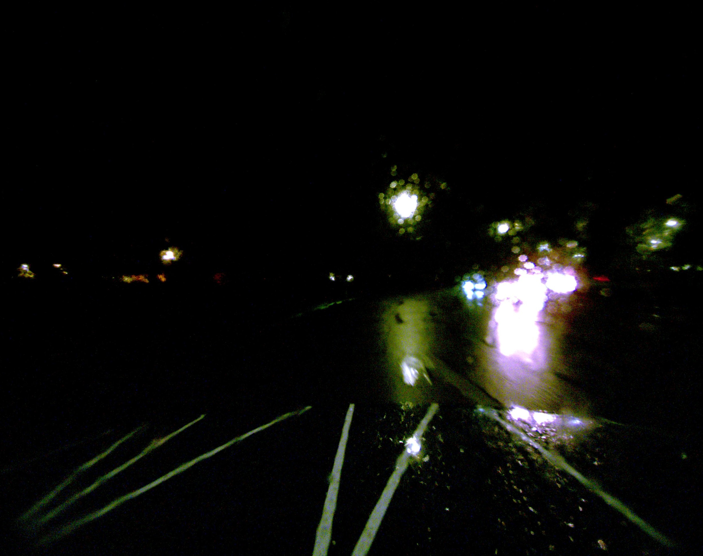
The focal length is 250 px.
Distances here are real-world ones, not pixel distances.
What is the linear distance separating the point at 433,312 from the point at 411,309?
1.45m

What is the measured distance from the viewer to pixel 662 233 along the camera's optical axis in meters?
16.3

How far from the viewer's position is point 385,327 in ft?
27.7

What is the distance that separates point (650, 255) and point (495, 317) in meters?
16.5

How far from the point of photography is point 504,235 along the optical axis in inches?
1851

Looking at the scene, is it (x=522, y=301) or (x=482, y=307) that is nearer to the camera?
(x=482, y=307)

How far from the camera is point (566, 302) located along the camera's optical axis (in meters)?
14.7

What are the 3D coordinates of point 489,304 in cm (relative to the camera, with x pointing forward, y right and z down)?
(1446, 804, 141)

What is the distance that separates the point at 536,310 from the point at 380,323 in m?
7.84

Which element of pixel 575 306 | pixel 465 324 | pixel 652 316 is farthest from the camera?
pixel 575 306

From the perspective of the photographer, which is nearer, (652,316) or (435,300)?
(652,316)

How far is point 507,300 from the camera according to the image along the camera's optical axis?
16.7 meters

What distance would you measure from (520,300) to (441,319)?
9816mm

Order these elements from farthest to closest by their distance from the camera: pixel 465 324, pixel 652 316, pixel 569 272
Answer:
1. pixel 569 272
2. pixel 652 316
3. pixel 465 324

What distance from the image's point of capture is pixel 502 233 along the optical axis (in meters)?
47.2

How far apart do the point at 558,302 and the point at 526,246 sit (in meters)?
38.1

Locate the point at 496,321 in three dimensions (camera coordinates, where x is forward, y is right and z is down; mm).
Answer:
(9068, 5269, 1499)

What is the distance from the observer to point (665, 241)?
16.2 m

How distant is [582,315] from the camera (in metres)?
9.85

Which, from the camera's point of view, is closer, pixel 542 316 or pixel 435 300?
pixel 542 316

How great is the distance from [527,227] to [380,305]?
1514 centimetres

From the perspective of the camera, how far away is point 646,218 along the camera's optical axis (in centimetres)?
1699

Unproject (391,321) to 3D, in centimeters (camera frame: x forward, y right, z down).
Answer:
(960, 150, 157)
